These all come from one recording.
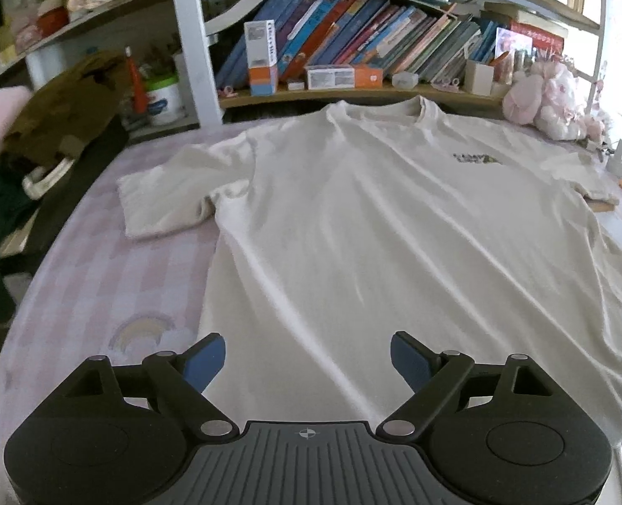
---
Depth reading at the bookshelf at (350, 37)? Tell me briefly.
49.9 cm from the camera.

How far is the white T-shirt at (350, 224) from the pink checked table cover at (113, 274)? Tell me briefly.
Just about 24.1 cm.

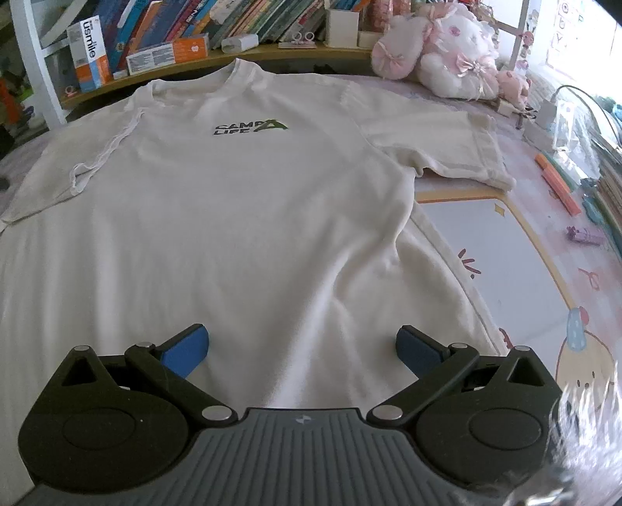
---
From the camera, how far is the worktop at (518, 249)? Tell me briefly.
18.9 cm from the camera.

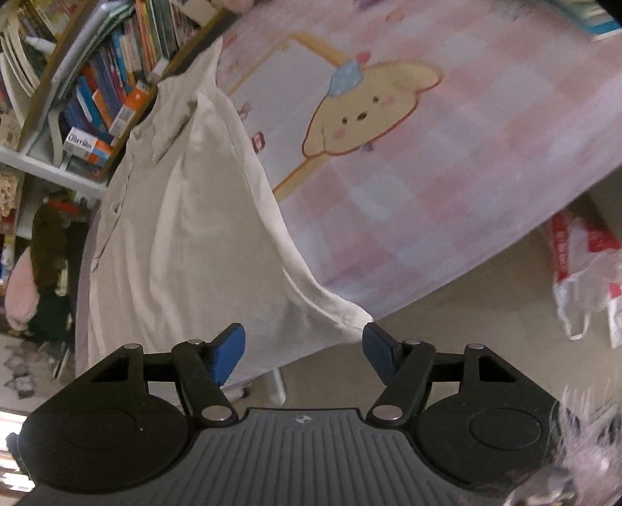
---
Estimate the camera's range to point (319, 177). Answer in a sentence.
Its depth is about 17.3 cm.

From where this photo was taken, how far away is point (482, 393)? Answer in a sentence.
That's 5.5 cm.

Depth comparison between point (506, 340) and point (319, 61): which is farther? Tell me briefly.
Looks like point (506, 340).

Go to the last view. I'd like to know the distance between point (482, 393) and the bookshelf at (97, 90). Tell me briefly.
roughly 85.4 cm

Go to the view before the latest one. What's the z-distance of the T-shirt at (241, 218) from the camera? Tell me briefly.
About 19.8 cm from the camera.

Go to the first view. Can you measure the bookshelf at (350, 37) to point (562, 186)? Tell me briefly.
About 46.0 cm.

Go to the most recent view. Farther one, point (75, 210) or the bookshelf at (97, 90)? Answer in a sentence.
The more distant is point (75, 210).

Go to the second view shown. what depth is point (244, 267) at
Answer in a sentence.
Point (244, 267) sits about 17.3 cm away.

